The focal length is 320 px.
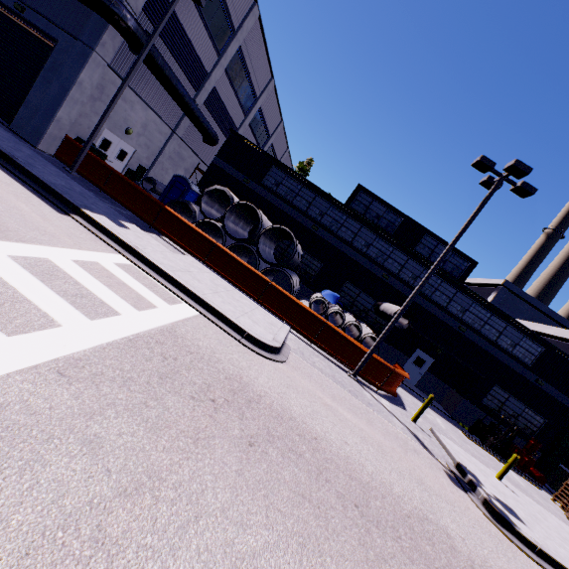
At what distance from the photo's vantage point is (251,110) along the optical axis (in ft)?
95.9

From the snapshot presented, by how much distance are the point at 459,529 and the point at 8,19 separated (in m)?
25.8

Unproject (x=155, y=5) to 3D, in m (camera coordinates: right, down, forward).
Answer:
(-6.25, -13.48, 15.23)

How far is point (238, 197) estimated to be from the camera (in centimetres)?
2308

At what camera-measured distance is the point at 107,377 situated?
13.7ft

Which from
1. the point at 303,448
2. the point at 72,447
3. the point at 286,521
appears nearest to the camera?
the point at 72,447

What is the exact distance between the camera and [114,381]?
165 inches

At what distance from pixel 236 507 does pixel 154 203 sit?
537 inches

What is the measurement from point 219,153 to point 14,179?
15917mm

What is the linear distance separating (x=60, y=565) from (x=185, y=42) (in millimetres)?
22849

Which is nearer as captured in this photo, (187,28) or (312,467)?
(312,467)

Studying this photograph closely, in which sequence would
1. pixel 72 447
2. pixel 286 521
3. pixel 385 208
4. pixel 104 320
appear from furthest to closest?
pixel 385 208 → pixel 104 320 → pixel 286 521 → pixel 72 447

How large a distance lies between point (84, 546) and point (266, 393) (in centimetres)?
466

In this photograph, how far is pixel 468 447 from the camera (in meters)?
15.9

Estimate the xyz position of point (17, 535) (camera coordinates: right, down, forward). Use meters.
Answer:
(-1.88, 1.77, 2.18)

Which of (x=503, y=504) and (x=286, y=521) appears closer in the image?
(x=286, y=521)

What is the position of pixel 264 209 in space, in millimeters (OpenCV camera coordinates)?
(-1462, -5437, 22903)

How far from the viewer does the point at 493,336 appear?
21721 millimetres

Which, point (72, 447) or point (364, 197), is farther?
point (364, 197)

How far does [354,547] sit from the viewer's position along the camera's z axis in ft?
14.1

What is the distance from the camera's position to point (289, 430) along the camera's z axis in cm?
607

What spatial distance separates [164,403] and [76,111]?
16.4m

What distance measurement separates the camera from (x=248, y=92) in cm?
2754
